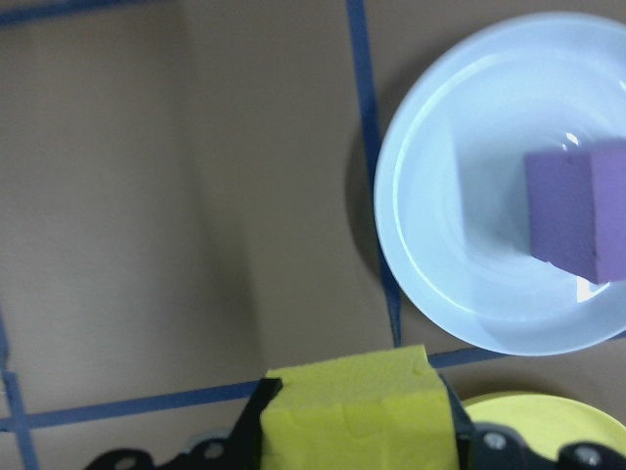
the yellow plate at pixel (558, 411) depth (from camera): 0.28 m
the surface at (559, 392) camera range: 0.28 m
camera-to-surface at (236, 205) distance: 0.27 m
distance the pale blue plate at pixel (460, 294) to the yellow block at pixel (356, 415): 0.17 m
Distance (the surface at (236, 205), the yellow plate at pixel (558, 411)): 0.23 m
